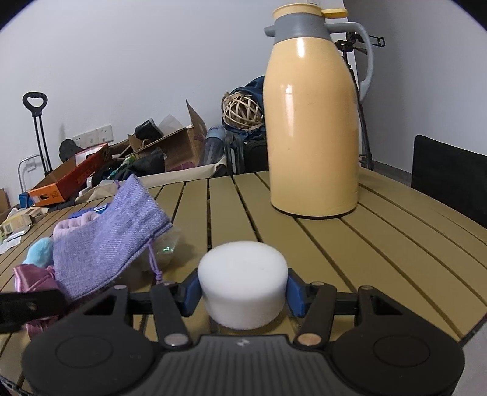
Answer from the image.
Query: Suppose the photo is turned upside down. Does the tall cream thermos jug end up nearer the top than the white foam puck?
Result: No.
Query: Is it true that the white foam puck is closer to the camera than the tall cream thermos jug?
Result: Yes.
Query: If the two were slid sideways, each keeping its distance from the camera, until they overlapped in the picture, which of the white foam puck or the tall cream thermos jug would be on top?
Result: The white foam puck.
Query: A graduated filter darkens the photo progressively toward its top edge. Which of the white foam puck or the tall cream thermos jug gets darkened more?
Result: The tall cream thermos jug.
